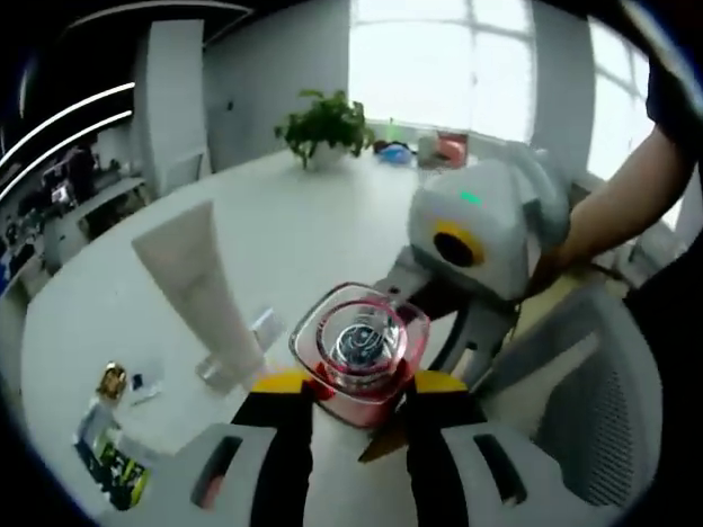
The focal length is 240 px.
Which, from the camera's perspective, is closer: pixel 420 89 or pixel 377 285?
pixel 377 285

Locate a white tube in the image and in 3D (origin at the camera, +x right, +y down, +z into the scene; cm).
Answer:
(199,287), at (-10.1, 1.6, 13.7)

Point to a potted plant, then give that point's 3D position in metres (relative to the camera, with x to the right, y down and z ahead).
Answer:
[323,127], at (-0.099, -0.476, 0.743)

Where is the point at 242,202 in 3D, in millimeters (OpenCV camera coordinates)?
(-323, -181, 644)

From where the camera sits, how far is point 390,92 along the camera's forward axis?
1.831 meters

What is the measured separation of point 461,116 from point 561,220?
2257 millimetres

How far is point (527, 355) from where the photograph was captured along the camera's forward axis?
177 millimetres

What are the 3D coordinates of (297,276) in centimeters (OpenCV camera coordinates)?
(-8.3, 2.0, 36.6)

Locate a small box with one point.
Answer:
(117, 471)

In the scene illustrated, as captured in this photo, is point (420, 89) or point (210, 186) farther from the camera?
point (420, 89)

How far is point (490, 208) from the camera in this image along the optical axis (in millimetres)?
84

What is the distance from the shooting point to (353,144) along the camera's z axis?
0.856 m

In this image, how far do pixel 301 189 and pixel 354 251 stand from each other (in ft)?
1.273

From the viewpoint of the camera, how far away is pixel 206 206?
0.431 feet

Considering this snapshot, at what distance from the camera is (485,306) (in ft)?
0.418

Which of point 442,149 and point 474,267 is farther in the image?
point 442,149

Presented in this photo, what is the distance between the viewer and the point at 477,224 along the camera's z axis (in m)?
0.088

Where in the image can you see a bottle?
(361, 350)

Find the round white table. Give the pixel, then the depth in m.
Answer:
(318,223), 0.514 m

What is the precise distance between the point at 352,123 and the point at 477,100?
5.371 ft

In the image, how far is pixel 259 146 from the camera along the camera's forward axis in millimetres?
2673

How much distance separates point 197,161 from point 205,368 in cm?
130.8

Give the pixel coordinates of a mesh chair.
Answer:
[588, 414]
